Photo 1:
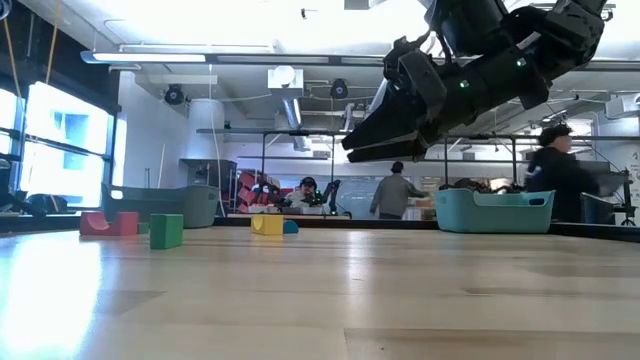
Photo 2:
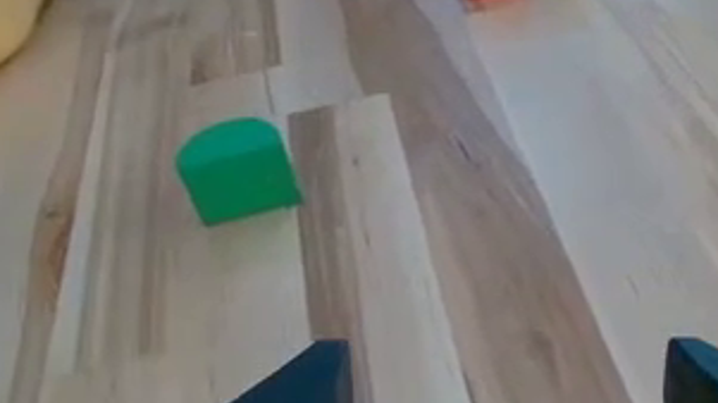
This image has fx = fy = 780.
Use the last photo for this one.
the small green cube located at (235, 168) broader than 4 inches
No
